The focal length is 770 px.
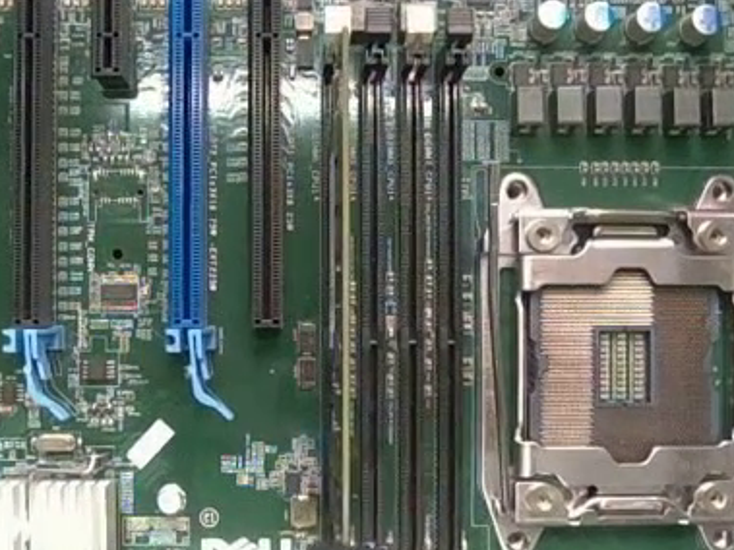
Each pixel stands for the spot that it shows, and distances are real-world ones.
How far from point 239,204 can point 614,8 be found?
0.382 feet

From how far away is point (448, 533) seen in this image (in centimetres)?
20.4

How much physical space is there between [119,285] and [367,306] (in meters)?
0.07

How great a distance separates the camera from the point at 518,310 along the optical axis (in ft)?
0.69

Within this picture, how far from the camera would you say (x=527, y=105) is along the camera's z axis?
0.21 metres

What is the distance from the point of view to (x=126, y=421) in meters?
0.20

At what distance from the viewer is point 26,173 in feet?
0.64

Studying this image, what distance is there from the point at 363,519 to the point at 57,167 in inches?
4.94

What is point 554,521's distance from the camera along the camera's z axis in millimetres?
205

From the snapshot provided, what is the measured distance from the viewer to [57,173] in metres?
0.20

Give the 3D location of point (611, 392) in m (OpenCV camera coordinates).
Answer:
(0.065, 0.032, 0.211)

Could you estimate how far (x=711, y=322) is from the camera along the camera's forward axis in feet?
0.70

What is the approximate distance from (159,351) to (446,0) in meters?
0.12

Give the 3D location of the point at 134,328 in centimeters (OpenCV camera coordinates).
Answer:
(-6.3, 1.4, 20.1)

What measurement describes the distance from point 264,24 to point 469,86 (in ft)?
0.19

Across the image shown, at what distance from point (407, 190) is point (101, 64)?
8.7 cm

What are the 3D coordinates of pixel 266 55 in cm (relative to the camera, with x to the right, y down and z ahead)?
(-2.7, -5.8, 20.4)

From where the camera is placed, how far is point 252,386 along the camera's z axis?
0.666ft
